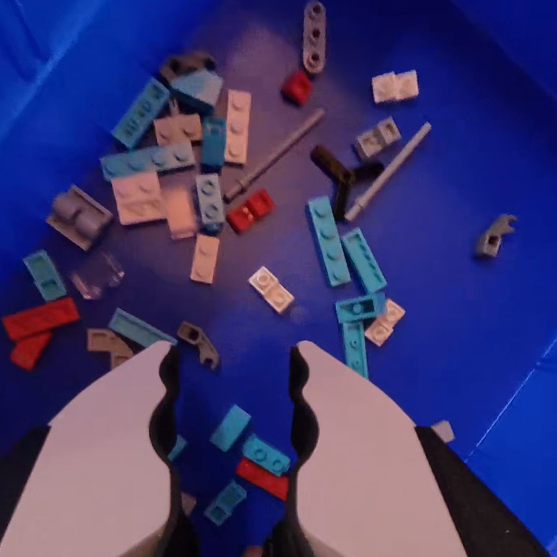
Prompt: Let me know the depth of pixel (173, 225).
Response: 16.1 centimetres

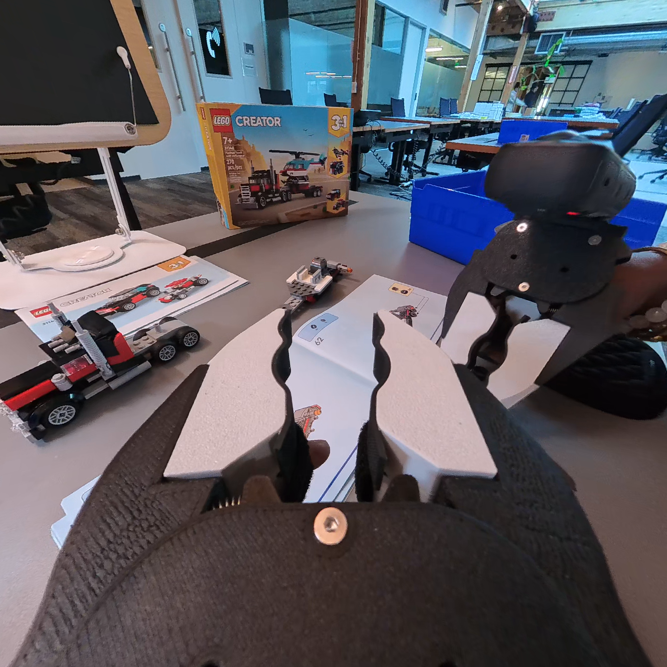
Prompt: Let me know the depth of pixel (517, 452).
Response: 6.5 centimetres

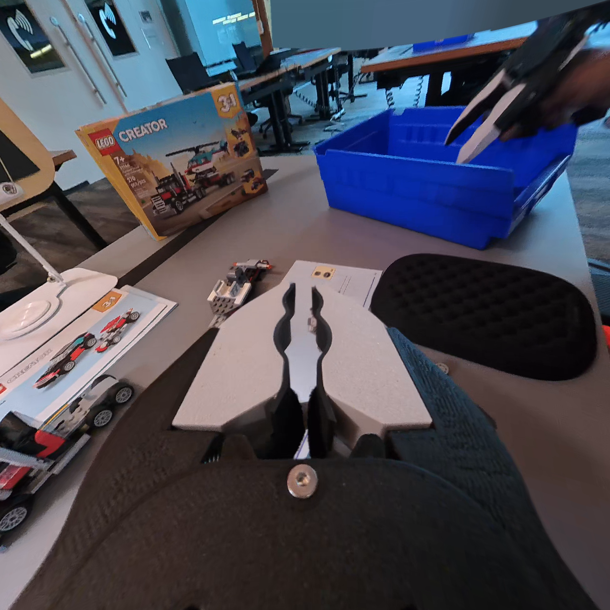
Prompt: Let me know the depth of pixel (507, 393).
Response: 20.5 centimetres

